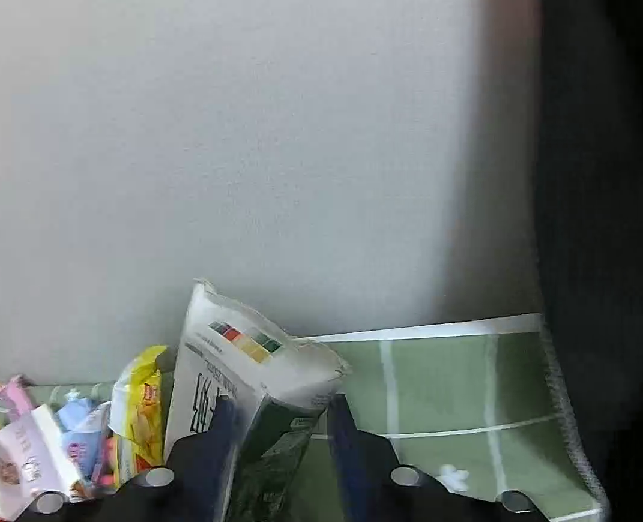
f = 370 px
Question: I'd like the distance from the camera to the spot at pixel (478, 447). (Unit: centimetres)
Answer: 13.6 cm

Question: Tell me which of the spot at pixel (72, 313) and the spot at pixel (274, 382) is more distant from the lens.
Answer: the spot at pixel (72, 313)

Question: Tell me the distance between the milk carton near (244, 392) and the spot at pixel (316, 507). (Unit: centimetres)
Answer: 7.0 cm

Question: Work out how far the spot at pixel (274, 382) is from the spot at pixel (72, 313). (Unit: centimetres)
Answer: 15.8 cm

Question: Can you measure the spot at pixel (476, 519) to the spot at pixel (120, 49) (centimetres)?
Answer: 17.1 cm

